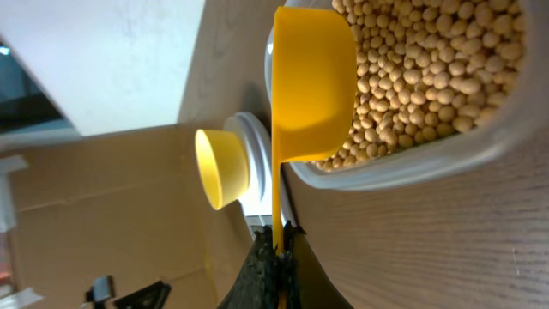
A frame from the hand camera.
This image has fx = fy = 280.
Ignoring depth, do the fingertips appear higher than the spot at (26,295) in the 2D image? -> Yes.
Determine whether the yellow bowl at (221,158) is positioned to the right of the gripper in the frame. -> no
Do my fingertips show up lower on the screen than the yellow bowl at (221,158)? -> Yes.
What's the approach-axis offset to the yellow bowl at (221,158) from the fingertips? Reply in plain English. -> Ignoring sideways offset, the yellow bowl at (221,158) is ahead of the fingertips along the gripper's pointing direction by 9.8 in.
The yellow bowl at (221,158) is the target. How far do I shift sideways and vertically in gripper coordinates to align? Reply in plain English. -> In the gripper's own frame, pointing the fingers straight at the yellow bowl at (221,158) calls for a shift of 2.6 in to the left and 3.3 in down.
